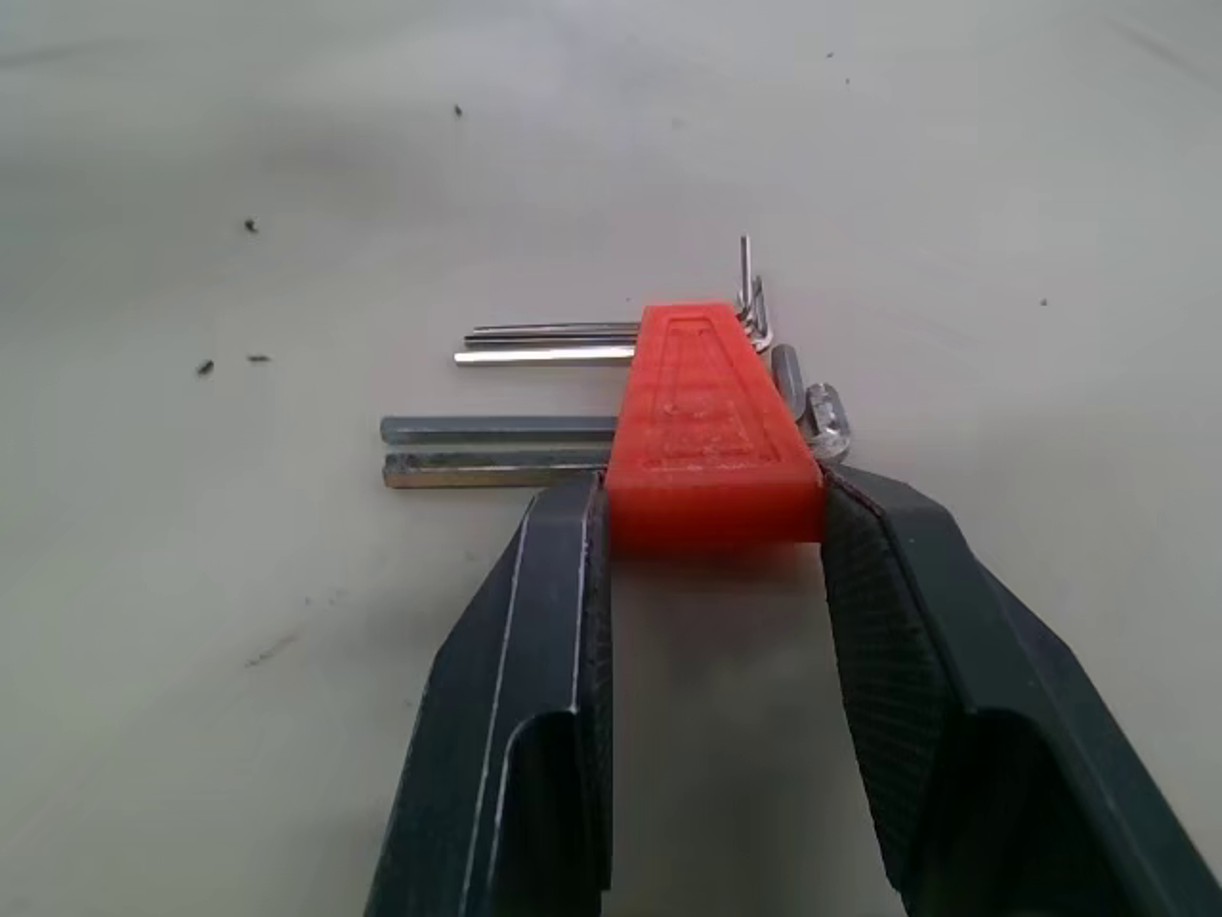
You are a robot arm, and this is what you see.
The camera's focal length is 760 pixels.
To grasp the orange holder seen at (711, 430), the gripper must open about 0.9 inches.
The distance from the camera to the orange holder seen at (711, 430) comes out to 3.9 inches.
